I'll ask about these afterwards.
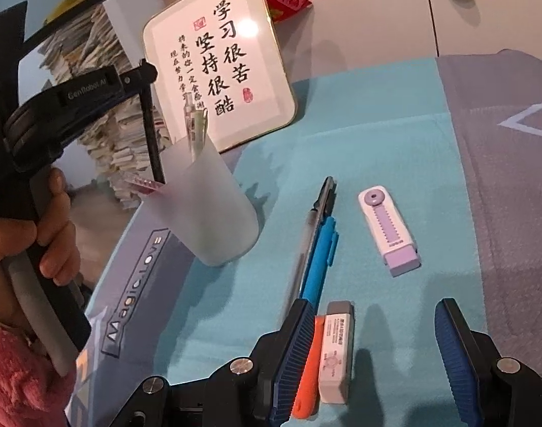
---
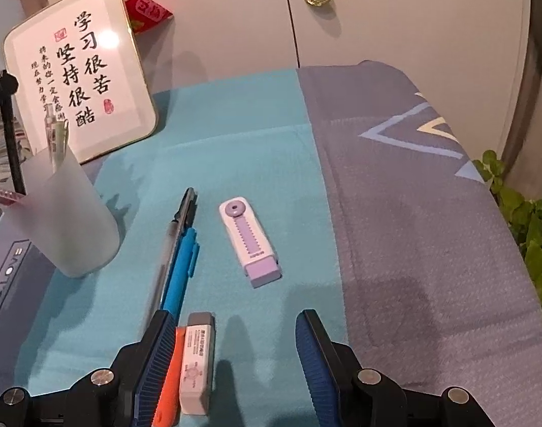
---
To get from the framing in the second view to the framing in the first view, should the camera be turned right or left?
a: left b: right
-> a
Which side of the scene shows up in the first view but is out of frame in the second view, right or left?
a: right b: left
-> b
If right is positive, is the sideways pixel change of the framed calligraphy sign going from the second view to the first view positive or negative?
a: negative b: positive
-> b
